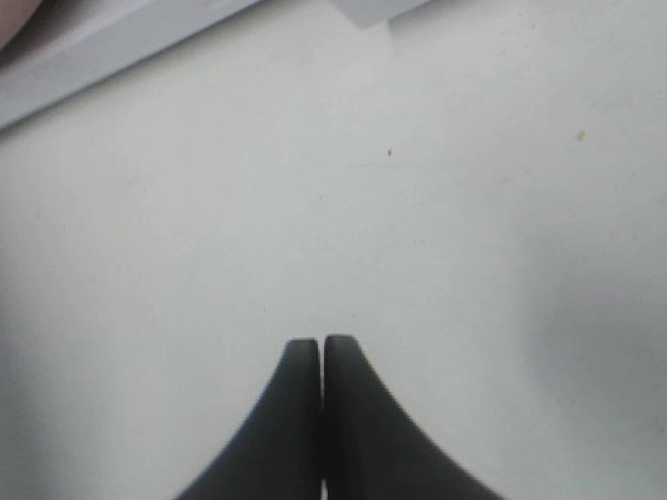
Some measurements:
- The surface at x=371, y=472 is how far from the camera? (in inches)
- Around 3.0in.
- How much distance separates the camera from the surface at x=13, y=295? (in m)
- Roughly 0.308m.
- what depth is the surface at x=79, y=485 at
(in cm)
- 27.3cm or so.
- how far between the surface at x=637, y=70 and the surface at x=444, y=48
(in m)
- 0.063m
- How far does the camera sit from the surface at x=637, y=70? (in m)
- Estimated at 0.195m.
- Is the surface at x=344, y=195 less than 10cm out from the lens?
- No.
